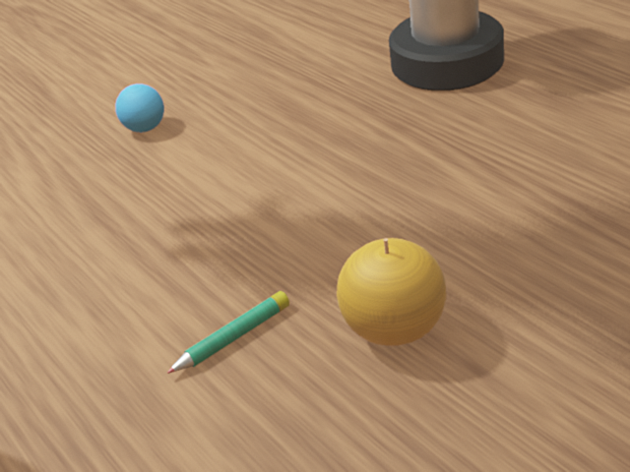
The scene depth at the surface at (74, 288) is 663 millimeters.
Between the marker at (231, 331) and the surface at (260, 187), the one that comes first in depth is the marker at (231, 331).
The ball at (140, 108) appears at a camera distance of 800 millimeters.
The estimated depth of the surface at (148, 235) from the camera is 702 millimeters.
The range from the camera to the surface at (387, 265) is 541 millimeters.
The camera's distance to the surface at (439, 272) comes out to 553 millimeters.
